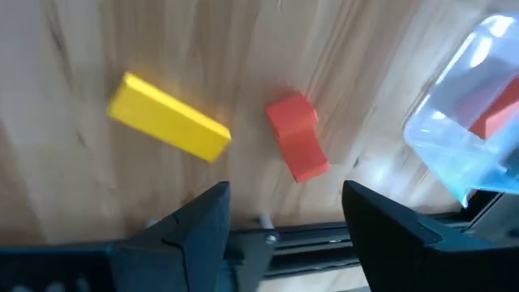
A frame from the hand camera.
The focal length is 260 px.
The horizontal direction the red block at column 290, row 113 must move in the image to reach the yellow block at column 143, row 106 is left.
The vertical direction in the image that takes the gripper away from the yellow block at column 143, row 106 is down.
Gripper direction (vertical, image) to get closer to the red block at column 290, row 113: up.
